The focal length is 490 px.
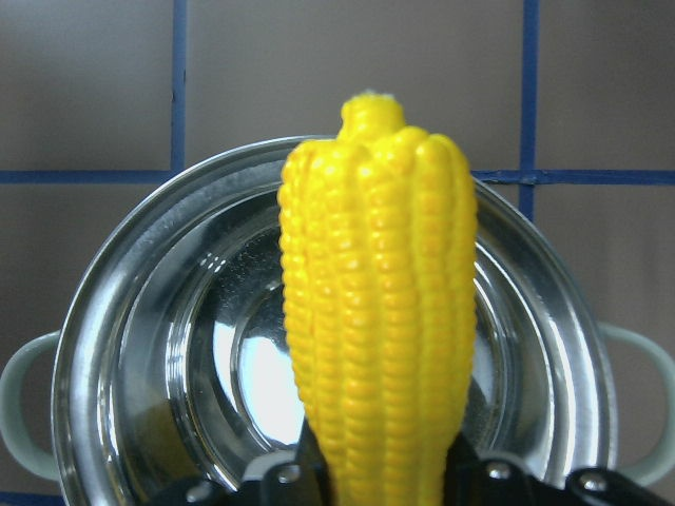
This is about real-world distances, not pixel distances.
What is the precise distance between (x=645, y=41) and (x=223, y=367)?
0.345m

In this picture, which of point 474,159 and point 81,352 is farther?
point 474,159

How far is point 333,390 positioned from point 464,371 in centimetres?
3.3

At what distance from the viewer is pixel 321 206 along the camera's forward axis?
110 millimetres

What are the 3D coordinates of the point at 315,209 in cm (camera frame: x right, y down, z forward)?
(-0.5, -1.0, 11.1)

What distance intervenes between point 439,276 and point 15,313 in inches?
14.27

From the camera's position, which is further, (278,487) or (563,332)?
(563,332)

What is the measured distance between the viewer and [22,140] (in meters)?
0.360

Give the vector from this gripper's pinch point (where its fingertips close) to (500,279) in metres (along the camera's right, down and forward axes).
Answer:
(0.062, -0.046, 0.065)

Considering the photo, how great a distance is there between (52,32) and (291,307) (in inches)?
13.94

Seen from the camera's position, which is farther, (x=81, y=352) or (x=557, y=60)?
(x=557, y=60)

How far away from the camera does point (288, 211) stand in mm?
121

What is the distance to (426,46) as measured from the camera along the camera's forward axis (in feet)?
1.095

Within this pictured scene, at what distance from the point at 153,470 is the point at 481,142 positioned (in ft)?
0.908

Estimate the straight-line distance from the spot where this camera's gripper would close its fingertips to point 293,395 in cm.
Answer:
15.3

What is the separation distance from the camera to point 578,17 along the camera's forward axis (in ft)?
1.065

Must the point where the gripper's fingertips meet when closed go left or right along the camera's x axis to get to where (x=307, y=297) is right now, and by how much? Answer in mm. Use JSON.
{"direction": "left", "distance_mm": 20}

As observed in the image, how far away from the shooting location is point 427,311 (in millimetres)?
113

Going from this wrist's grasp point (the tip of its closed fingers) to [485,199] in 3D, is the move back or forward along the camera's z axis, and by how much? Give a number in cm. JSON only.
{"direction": "forward", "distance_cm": 4.1}

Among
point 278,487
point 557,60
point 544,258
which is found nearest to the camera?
point 278,487

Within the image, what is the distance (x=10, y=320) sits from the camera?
361 mm

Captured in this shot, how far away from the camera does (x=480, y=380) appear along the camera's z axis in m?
0.268

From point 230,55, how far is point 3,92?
0.570ft

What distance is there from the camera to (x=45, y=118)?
0.358m

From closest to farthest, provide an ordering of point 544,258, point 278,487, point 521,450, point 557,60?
point 278,487, point 544,258, point 521,450, point 557,60

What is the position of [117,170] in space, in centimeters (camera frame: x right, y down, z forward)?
(-16.0, -6.1, 35.3)

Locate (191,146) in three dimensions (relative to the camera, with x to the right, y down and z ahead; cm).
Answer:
(-10.5, -7.7, 34.8)
